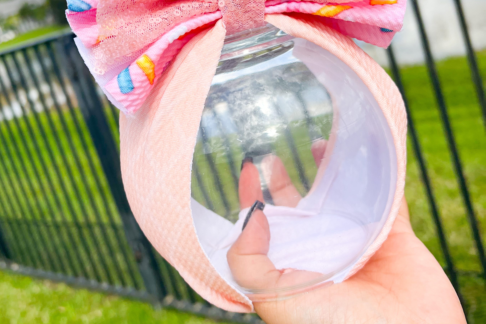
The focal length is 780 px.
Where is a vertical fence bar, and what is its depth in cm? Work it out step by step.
Pixel: (111, 164)
Edges: (66, 38), (159, 298)
Apparent size = sqrt((159 - 66)^2 + (298 - 38)^2) = 276 px
Physical size: about 125.1 cm
Depth = focal length * physical size / apparent size = 780 * 125.1 / 276 = 353.5 cm
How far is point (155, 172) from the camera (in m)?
1.405
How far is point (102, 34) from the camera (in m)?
1.409
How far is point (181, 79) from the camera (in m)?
1.398
